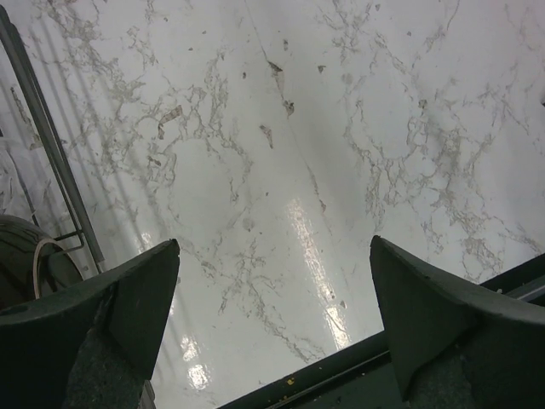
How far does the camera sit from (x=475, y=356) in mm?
70

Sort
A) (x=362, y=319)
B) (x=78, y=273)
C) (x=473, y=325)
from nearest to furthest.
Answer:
(x=473, y=325)
(x=78, y=273)
(x=362, y=319)

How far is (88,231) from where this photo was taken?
321mm

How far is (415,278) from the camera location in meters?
0.100

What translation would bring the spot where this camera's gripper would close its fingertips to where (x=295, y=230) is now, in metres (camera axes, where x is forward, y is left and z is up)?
(0.209, -0.021, -0.008)

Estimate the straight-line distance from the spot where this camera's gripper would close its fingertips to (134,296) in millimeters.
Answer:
63

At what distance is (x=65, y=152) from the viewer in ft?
1.041

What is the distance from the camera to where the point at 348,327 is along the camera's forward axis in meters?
0.370

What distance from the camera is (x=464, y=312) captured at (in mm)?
74

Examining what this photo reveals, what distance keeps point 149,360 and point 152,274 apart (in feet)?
0.098

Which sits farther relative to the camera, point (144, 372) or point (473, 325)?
point (144, 372)

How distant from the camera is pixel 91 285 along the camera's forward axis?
94 mm

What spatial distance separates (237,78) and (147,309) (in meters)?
0.288

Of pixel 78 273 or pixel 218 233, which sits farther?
pixel 218 233

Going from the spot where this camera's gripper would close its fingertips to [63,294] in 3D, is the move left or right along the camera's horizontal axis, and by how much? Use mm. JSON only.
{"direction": "left", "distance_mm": 55}

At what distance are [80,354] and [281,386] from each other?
329 millimetres

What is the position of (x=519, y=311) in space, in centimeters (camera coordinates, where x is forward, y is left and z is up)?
(7.1, -5.2, -2.3)

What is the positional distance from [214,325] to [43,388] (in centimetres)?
29.0

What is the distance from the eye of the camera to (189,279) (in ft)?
1.109

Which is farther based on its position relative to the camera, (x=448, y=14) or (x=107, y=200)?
(x=448, y=14)

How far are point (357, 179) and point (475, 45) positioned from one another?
0.227 metres

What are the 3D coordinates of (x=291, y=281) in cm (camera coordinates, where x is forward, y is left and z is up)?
(35.8, -1.5, -8.1)

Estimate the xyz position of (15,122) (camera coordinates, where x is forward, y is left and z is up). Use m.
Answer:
(0.309, 0.245, 0.078)

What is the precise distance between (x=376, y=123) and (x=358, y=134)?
0.087 feet

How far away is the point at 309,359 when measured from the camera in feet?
1.185

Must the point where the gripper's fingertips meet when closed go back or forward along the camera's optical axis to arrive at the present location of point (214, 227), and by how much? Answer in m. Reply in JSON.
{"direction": "forward", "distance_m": 0.193}

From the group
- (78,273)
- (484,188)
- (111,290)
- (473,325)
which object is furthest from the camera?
(484,188)
